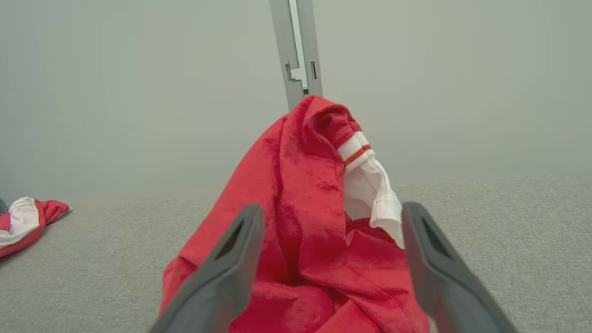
From where the picture was taken, point (12, 88) is about 91 cm away.
Of point (465, 1) and point (135, 274), the camera is closer to point (135, 274).
Of point (347, 200) and point (142, 250), the more remote from the camera is point (142, 250).
The segment joining point (465, 1) and point (347, 200) has a length of 56 cm.
